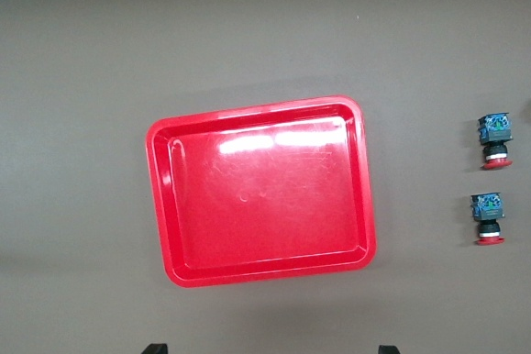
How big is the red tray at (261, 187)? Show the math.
Actual span ≈ 33.0 cm
Edges: (155, 205), (369, 179)
Span in pixels = √((369 − 155)² + (205 − 179)²) = 216 px
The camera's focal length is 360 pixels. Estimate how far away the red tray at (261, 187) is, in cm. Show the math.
Depth = focal length × actual span ÷ span in pixels = 360 × 33.0 ÷ 216 = 55.0 cm
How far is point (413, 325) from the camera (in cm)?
57.9
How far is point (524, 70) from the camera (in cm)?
53.8
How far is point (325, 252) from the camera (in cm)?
57.3
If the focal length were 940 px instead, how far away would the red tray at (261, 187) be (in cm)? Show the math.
Depth = focal length × actual span ÷ span in pixels = 940 × 33.0 ÷ 216 = 143.6 cm
